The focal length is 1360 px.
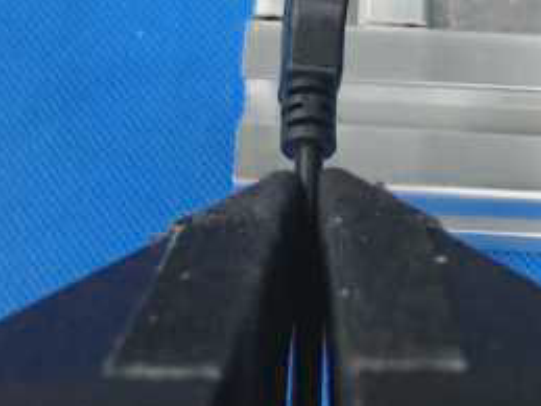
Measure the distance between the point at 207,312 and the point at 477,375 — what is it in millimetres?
22

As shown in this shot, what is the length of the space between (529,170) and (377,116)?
0.027 m

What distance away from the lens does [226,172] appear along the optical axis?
0.255 m

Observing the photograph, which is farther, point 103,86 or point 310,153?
point 103,86

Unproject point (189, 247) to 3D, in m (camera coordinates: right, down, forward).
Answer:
(-0.007, 0.004, 0.116)

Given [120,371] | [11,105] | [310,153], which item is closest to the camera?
[120,371]

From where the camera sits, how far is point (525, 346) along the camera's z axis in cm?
8.8

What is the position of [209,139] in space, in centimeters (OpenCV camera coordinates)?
(-1.1, -1.2, 25.8)

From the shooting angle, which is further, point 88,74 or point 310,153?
point 88,74

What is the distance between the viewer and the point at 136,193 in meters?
0.254

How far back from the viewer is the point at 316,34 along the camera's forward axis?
0.162 meters

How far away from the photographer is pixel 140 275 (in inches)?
4.19

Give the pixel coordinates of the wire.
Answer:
(320, 30)

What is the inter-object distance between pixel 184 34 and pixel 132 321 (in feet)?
0.579

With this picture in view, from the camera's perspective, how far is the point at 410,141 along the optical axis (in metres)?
0.224

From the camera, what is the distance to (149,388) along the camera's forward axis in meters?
0.080

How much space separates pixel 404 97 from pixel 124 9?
6.8 cm

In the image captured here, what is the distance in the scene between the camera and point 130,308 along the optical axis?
9.7 cm
